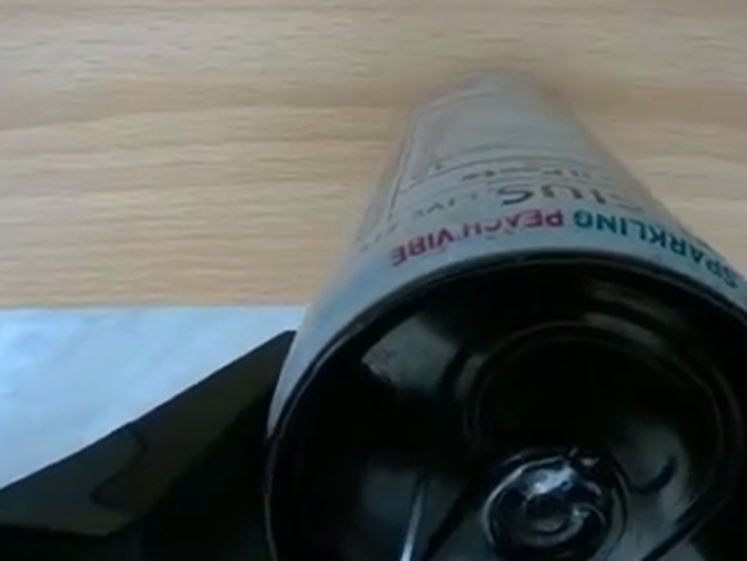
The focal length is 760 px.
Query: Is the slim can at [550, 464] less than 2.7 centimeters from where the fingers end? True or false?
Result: False
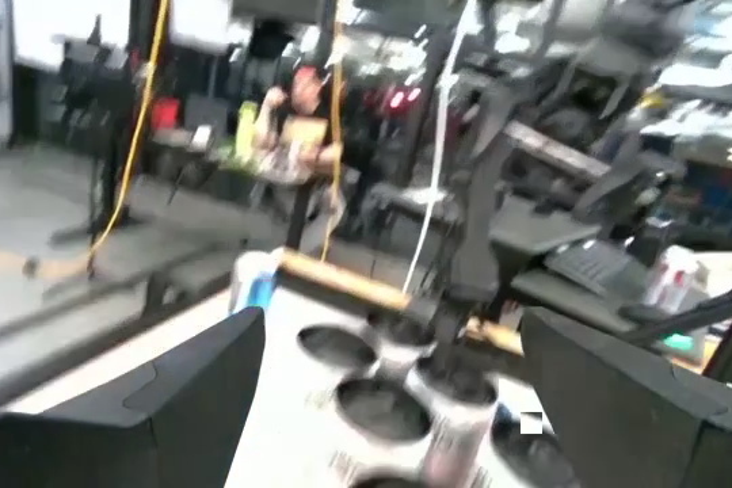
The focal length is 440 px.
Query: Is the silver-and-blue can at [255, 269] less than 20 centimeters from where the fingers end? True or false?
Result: False
